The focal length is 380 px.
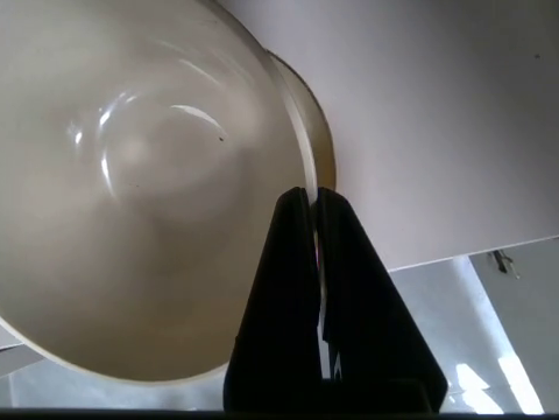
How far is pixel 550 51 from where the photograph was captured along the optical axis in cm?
18.5

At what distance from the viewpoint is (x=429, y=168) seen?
19.7cm

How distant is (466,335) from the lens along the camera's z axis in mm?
555

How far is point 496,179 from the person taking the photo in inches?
7.56

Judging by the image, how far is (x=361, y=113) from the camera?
20.1 centimetres

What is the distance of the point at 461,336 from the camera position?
1.826 ft

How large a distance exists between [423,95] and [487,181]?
0.180 ft

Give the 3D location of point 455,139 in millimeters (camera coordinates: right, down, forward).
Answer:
(90, -36, 193)

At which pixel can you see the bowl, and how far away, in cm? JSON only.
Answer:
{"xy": [112, 175], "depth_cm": 19.4}

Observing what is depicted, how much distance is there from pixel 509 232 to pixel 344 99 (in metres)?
0.110

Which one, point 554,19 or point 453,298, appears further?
point 453,298

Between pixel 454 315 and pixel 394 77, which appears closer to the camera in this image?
pixel 394 77

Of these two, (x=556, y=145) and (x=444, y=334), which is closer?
(x=556, y=145)

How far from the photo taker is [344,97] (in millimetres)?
203

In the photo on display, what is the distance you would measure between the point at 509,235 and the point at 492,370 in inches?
17.88

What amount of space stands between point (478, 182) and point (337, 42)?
104 millimetres

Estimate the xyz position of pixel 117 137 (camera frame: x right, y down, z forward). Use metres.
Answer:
(-0.081, -0.036, 0.190)

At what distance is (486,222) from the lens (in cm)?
19.5
